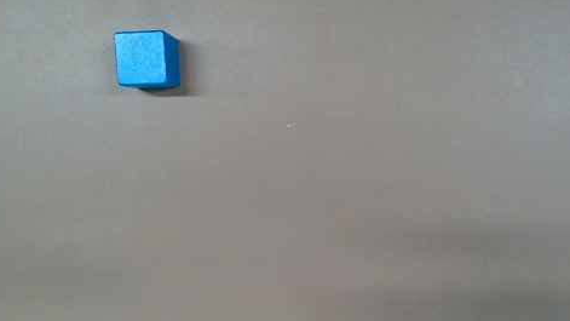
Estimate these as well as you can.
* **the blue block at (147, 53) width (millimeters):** 59
